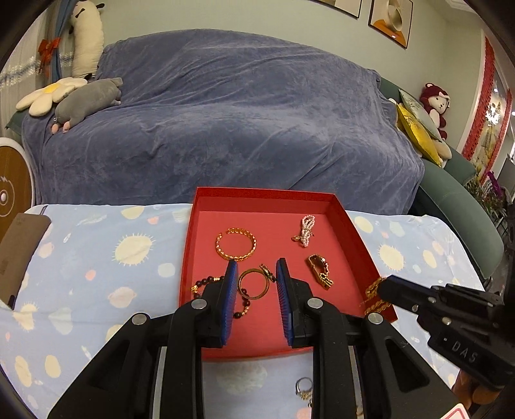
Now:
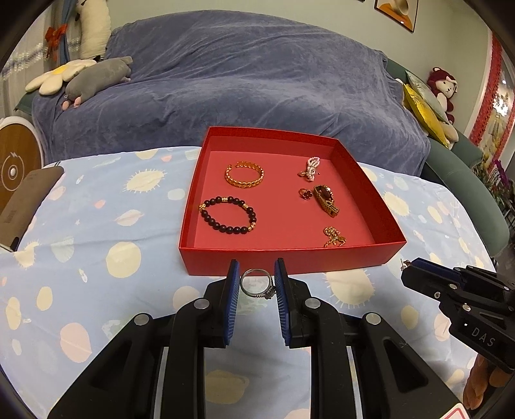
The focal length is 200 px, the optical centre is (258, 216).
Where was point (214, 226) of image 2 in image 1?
hidden
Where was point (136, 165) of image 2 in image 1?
[123, 226]
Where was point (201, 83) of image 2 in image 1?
[191, 112]
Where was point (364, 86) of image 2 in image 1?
[358, 110]
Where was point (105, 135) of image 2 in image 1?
[94, 165]
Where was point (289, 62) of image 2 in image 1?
[282, 86]
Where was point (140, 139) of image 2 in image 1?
[129, 172]
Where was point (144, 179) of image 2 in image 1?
[132, 247]
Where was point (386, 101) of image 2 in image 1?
[379, 124]
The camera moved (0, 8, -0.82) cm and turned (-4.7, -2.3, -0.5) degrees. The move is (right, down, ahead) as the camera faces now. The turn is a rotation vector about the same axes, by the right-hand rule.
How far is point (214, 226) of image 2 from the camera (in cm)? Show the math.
Match in image 1: hidden, so can't triangulate
Depth ≈ 22.5 cm
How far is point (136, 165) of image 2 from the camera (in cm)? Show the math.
Match in image 1: (123, 226)
Lens distortion: too large to triangulate
Depth ≈ 28.7 cm
